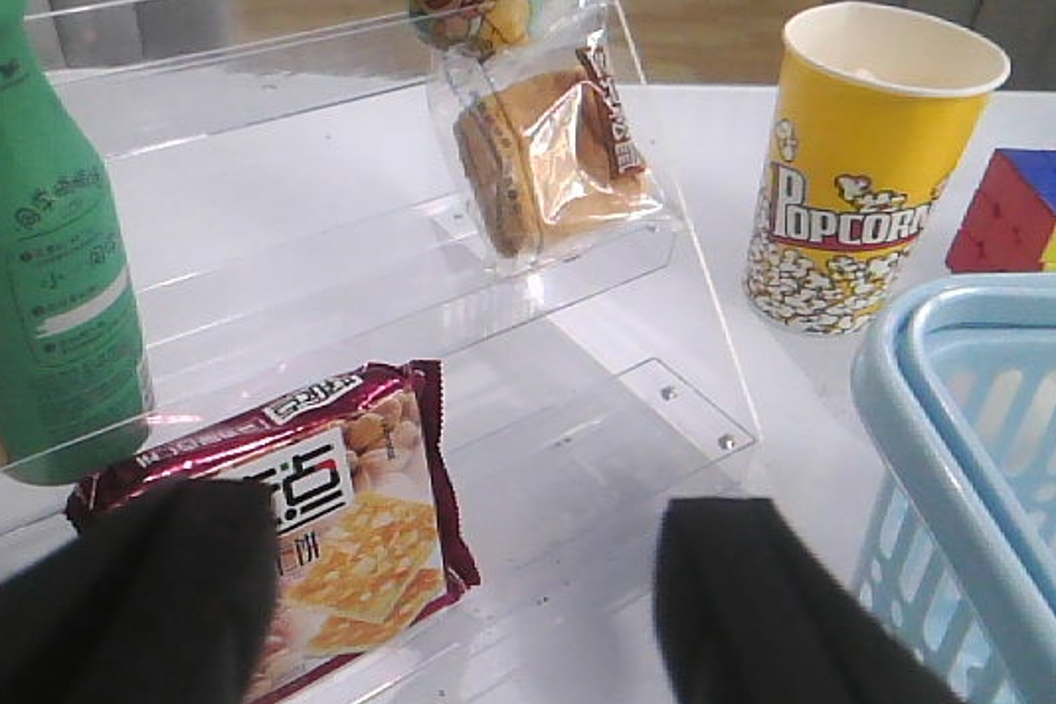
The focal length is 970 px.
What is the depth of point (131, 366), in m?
0.361
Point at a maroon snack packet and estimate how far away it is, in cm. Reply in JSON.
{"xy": [343, 447], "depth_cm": 37.0}
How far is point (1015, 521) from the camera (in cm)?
26.2
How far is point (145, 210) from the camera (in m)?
0.698
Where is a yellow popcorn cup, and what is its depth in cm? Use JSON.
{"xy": [886, 86], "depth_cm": 49.8}
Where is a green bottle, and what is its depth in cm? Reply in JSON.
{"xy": [2, 210], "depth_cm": 29.5}
